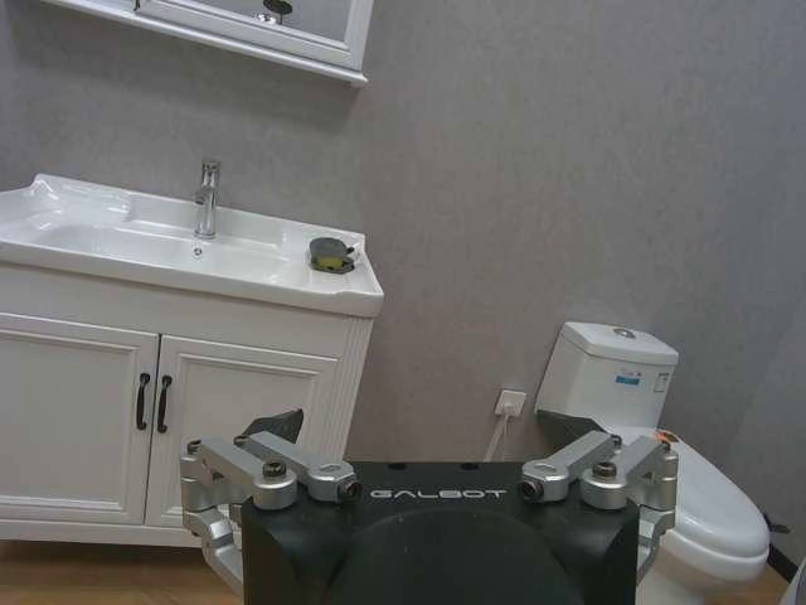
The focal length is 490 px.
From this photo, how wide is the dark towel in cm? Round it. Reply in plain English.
It's about 10 cm across.

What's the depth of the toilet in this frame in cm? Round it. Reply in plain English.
That's 148 cm.

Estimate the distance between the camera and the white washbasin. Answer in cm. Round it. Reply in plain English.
113 cm, roughly.

